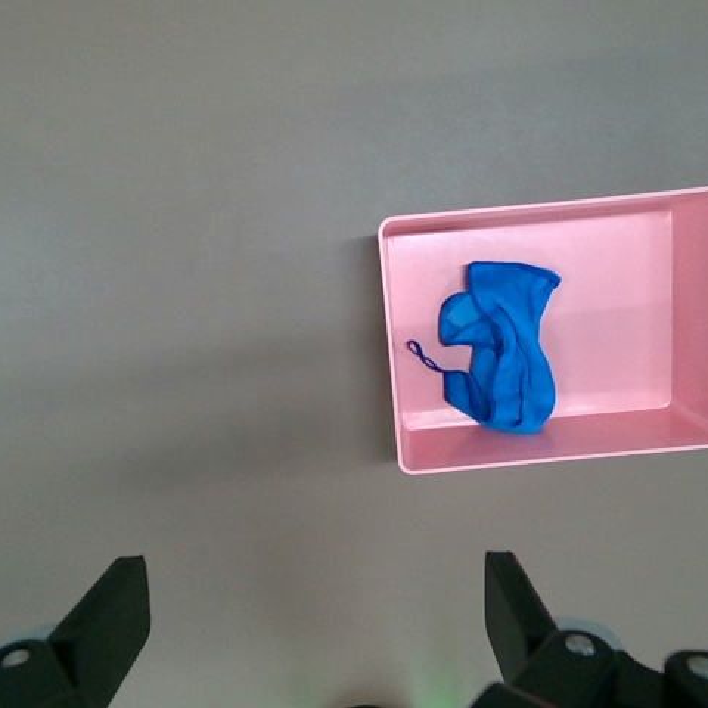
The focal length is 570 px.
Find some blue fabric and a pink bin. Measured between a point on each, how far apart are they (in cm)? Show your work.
Blue fabric: pixel (506, 387), depth ≈ 58.8 cm
Pink bin: pixel (640, 325), depth ≈ 61.0 cm
Offset in the image plane ≈ 16.5 cm
Depth offset = 61.0 - 58.8 = 2.2 cm
Distance = sqrt(offset in the image plane^2 + depth offset^2) = sqrt(16.5^2 + 2.2^2) = 16.6 cm
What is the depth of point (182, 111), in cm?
58.0
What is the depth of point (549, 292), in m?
0.59
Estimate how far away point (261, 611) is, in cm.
68.3
